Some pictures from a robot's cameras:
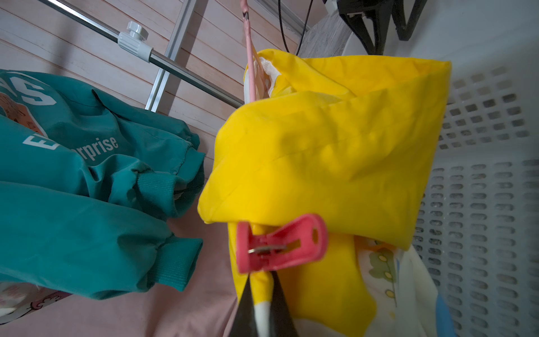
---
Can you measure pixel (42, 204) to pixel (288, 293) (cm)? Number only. 20.2
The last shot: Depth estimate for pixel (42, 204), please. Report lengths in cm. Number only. 15.2
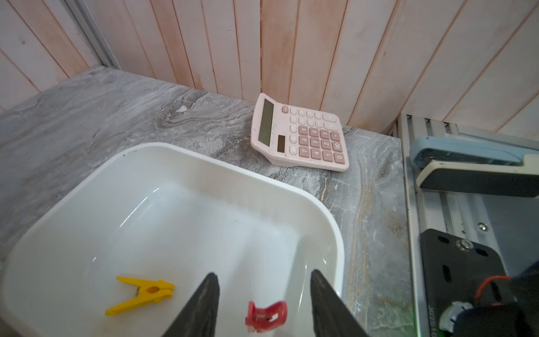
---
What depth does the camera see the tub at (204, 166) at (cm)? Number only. 21.2
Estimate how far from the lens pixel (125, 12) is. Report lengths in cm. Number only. 40.9
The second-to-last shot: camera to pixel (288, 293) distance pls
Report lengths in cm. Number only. 10.3
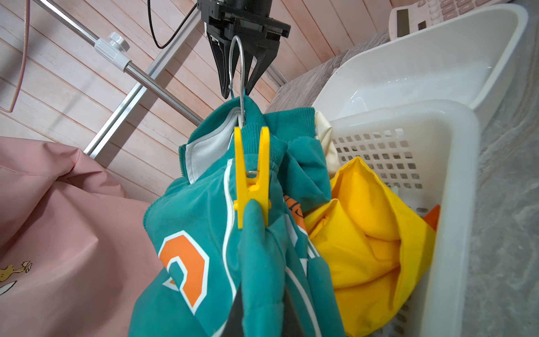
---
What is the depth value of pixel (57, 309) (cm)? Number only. 22.1
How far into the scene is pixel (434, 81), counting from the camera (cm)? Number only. 27.9
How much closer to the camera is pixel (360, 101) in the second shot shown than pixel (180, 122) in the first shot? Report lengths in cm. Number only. 17.8
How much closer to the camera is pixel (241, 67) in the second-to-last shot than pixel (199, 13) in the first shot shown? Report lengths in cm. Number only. 19.7
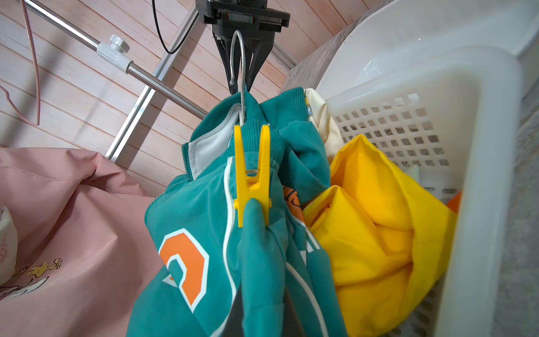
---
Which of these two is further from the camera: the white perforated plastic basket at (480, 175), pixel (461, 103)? pixel (461, 103)
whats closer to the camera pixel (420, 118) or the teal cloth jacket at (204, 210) teal cloth jacket at (204, 210)
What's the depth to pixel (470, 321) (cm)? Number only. 6.9
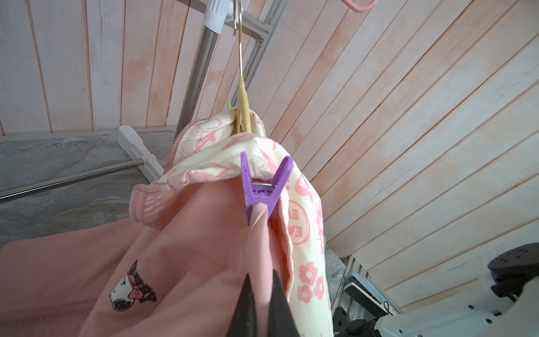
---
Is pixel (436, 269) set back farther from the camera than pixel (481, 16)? Yes.
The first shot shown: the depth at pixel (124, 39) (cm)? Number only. 32.9
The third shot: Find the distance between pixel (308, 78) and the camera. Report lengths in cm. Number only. 62.8
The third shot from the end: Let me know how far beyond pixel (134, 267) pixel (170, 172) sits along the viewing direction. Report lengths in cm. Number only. 29.3
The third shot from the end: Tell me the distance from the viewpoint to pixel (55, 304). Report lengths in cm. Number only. 22.2
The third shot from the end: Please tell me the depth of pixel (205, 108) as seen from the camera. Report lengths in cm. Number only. 69.3
